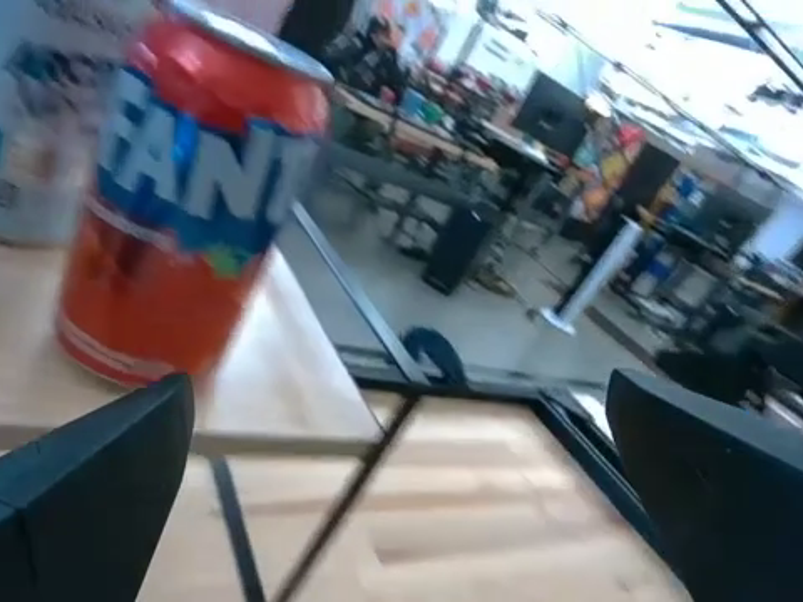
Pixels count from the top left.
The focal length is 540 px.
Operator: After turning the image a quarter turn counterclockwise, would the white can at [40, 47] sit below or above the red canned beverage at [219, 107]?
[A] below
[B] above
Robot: [A] below
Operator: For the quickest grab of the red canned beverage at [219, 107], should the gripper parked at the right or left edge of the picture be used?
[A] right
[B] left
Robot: [B] left
